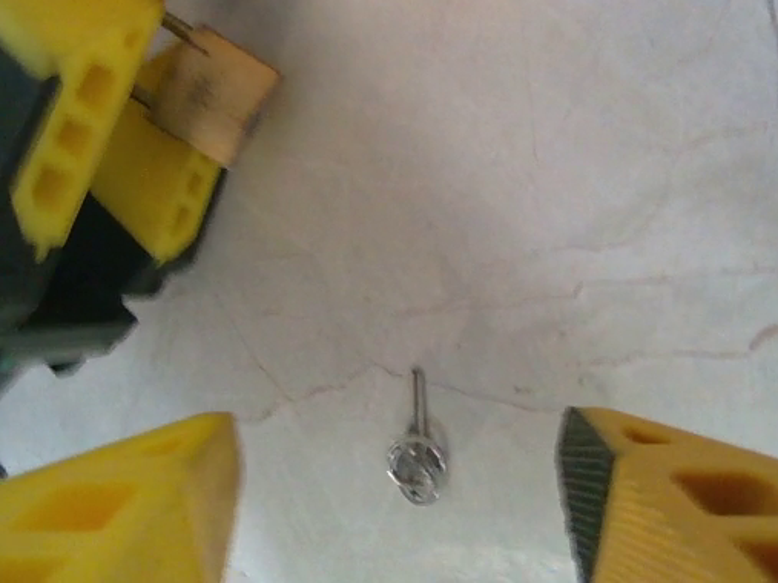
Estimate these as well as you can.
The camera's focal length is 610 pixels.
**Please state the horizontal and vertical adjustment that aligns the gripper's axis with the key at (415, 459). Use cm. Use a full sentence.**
The sideways and vertical offset from the gripper's axis to the key at (415, 459) is 0.4 centimetres to the right and 5.5 centimetres down.

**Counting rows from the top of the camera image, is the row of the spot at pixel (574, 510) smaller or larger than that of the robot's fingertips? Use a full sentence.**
The row number is larger for the spot at pixel (574, 510).

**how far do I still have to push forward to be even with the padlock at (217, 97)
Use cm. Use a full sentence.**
Along where the gripper points, the separation between its tips and the padlock at (217, 97) is 10.1 centimetres.

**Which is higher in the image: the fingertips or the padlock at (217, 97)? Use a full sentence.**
In the image, the padlock at (217, 97) appears higher than the fingertips.

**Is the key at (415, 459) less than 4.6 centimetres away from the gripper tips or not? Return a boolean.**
false

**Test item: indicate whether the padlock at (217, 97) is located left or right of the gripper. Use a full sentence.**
In the photo, the padlock at (217, 97) is found to the left of the gripper.

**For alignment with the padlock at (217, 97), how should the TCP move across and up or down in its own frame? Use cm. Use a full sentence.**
The in-plane displacement from the gripper axis to the padlock at (217, 97) amounts to 5.2 centimetres to the left and 2.7 centimetres up.

